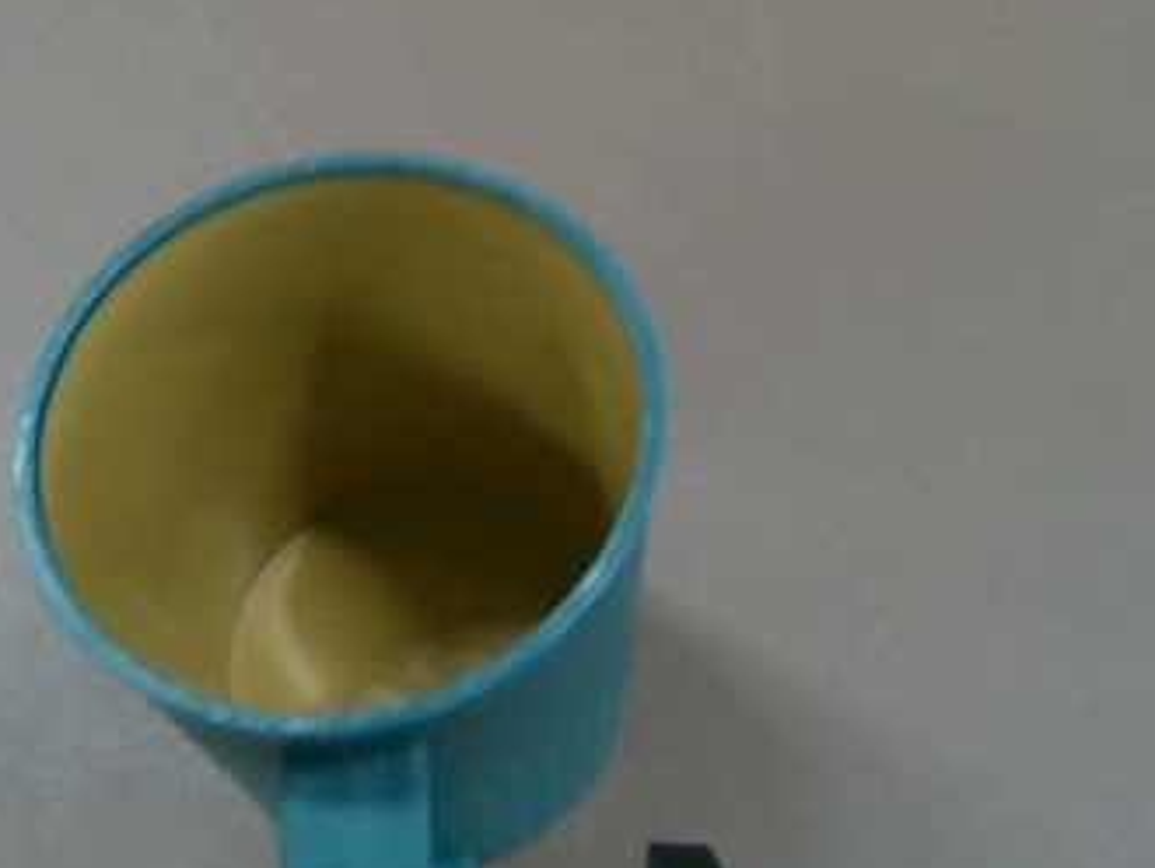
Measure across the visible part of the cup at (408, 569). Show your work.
Real size ~ 7.0 cm
Edges: (171, 720), (662, 410)
Size in the image = sqrt((662 - 171)**2 + (720 - 410)**2) = 581 px
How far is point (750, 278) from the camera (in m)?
0.287
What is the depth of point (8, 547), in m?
0.279
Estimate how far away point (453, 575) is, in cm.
26.1
